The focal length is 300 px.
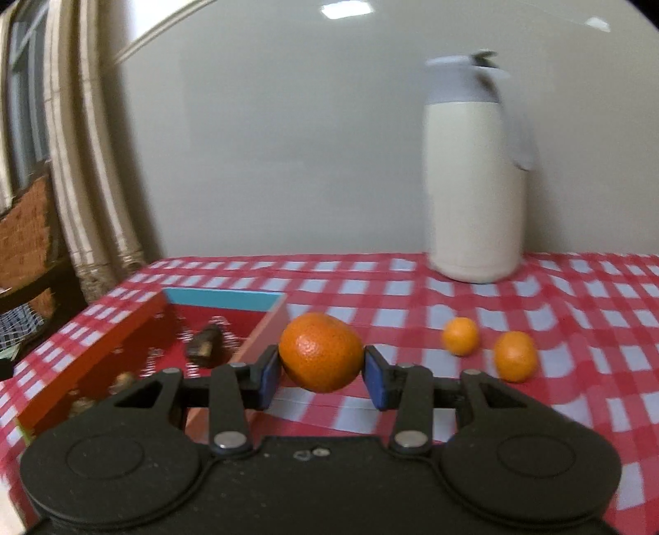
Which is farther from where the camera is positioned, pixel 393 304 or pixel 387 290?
pixel 387 290

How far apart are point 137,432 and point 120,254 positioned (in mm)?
756

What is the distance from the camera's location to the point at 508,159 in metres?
0.264

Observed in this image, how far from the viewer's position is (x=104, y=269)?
2.020 feet

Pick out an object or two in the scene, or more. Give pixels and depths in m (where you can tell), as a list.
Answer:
- checked tablecloth [577, 391]
- cream jug [473, 181]: 0.285 m
- box [102, 350]: 0.244 m

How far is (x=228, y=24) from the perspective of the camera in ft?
1.305

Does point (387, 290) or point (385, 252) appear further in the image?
point (385, 252)

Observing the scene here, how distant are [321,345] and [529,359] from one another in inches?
6.62

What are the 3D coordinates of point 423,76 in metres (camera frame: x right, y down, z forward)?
(0.148, -0.295, 0.356)

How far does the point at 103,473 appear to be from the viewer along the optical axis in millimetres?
38

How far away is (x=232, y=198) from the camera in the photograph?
0.563 metres

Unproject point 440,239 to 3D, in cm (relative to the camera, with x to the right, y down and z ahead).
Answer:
(14.1, -4.8, 34.5)

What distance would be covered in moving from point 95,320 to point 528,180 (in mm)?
722

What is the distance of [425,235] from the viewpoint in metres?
0.466

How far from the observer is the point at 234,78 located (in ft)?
1.476

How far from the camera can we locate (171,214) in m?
0.640

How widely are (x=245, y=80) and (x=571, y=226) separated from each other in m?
0.598
